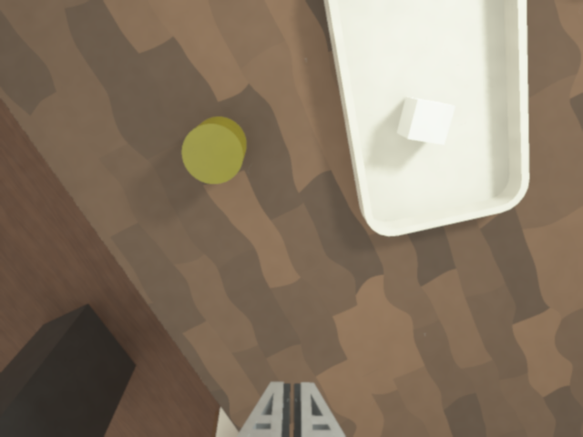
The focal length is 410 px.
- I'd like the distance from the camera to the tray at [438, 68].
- 34 cm
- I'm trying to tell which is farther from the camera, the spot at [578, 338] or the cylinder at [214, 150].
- the spot at [578, 338]
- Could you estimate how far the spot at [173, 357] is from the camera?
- 140 cm
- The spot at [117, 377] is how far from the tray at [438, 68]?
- 132 cm
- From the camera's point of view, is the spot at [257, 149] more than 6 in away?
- yes
